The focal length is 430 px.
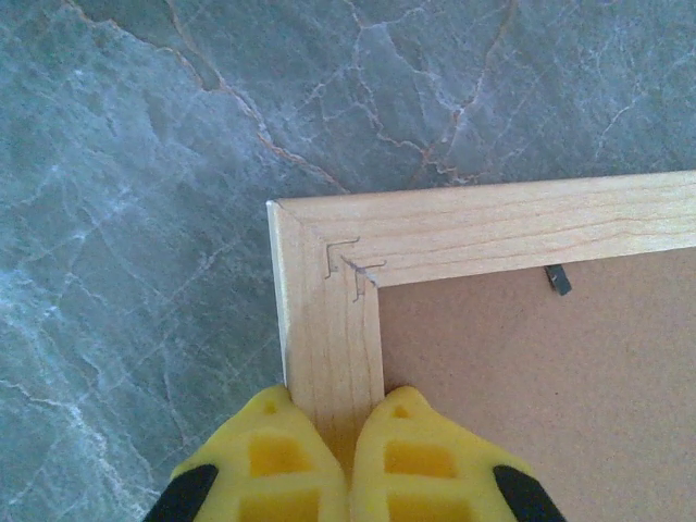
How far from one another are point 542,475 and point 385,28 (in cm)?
12.8

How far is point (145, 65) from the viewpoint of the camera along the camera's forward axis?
90mm

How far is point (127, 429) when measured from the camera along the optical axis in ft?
0.32

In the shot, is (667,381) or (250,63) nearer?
(250,63)

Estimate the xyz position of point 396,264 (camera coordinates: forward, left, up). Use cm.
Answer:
(9.4, -1.0, -0.2)

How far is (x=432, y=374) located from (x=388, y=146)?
0.06 meters

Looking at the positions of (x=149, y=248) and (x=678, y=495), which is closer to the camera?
(x=149, y=248)

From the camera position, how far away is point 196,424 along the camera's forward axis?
10.2cm

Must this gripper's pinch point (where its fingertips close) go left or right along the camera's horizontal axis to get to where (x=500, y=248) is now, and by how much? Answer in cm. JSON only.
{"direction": "right", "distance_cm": 3.4}

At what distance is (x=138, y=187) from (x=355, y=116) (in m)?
0.05

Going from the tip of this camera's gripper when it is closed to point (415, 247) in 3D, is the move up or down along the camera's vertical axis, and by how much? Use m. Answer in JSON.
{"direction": "up", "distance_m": 0.037}

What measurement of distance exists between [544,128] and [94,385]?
5.09 inches

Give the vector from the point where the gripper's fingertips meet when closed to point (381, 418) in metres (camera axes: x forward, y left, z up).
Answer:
(-0.013, -0.005, 0.005)

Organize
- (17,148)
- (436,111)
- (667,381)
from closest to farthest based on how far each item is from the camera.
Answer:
(17,148), (436,111), (667,381)

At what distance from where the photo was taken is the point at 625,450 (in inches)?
5.05

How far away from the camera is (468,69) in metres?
0.11

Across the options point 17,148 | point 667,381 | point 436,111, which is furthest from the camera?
point 667,381

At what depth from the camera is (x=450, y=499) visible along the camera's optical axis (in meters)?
0.06

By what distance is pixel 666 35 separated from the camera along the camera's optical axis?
121 mm

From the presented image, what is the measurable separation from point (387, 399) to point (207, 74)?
81 mm

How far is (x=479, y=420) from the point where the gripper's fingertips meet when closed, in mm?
41

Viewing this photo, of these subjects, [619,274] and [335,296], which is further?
[619,274]

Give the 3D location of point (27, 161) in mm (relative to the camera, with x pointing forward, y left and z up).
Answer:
(87, 67, 20)

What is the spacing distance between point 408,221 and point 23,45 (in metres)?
0.09

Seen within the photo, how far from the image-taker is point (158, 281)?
3.77 inches

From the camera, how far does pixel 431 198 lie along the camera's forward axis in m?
0.09

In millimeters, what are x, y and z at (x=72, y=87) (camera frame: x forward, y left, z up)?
(87, 58, 35)
